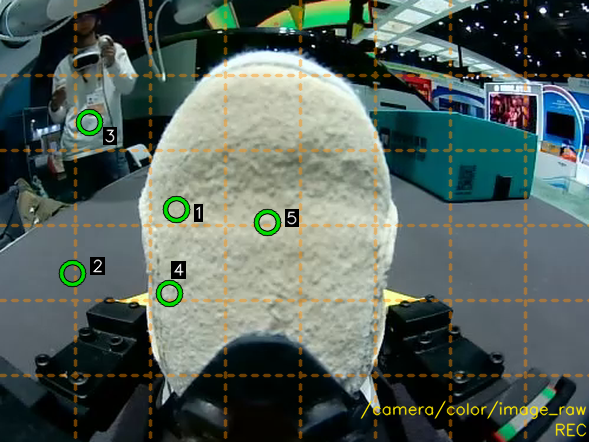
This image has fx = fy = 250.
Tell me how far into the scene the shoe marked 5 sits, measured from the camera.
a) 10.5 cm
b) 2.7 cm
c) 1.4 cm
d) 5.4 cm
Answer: d) 5.4 cm
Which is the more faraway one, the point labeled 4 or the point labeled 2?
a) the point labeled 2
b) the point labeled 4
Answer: a) the point labeled 2
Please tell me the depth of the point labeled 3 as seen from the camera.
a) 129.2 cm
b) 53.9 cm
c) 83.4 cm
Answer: c) 83.4 cm
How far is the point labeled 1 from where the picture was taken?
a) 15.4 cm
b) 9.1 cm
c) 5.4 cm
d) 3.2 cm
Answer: c) 5.4 cm
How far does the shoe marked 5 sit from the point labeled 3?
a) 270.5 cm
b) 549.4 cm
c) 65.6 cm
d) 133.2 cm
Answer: d) 133.2 cm
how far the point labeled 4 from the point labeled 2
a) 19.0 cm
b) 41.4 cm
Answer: a) 19.0 cm
